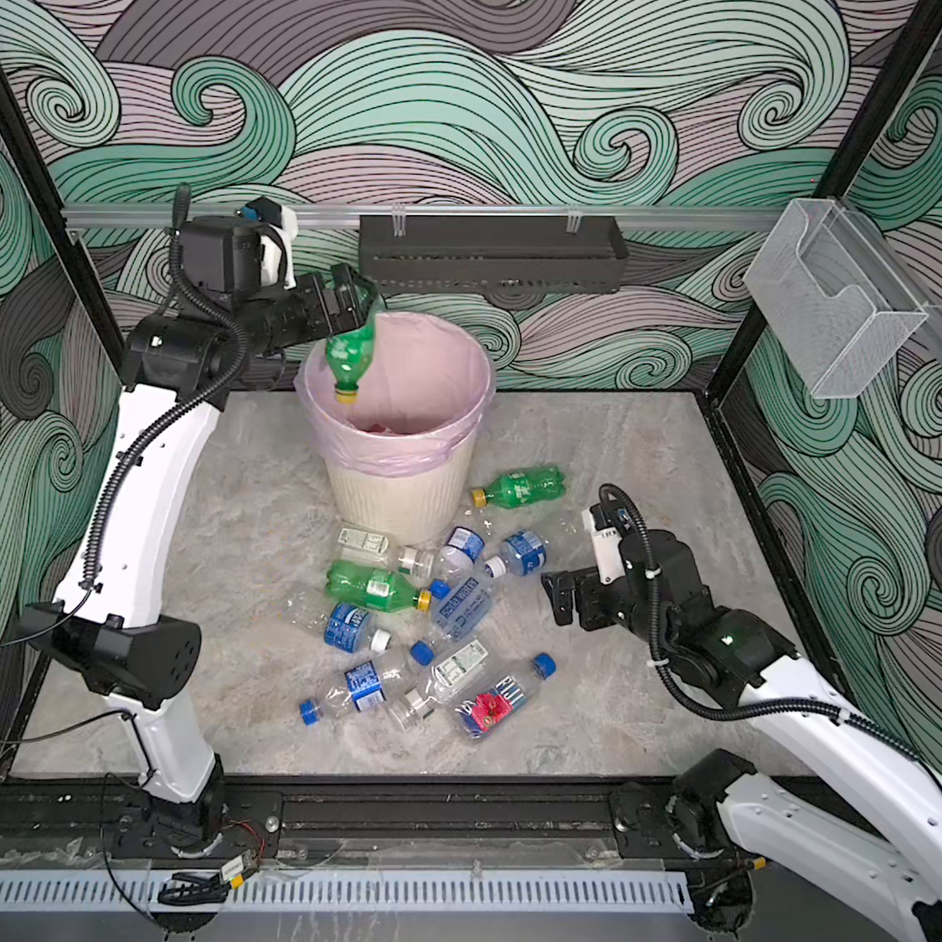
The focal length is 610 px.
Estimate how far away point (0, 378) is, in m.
0.859
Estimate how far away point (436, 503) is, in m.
0.927
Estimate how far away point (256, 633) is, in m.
0.920
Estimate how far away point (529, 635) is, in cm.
91.2
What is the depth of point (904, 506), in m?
0.821
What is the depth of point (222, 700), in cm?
85.2
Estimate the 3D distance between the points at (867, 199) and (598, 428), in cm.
52.9
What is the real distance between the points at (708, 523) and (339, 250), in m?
0.783
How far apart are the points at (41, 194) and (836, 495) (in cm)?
130.7
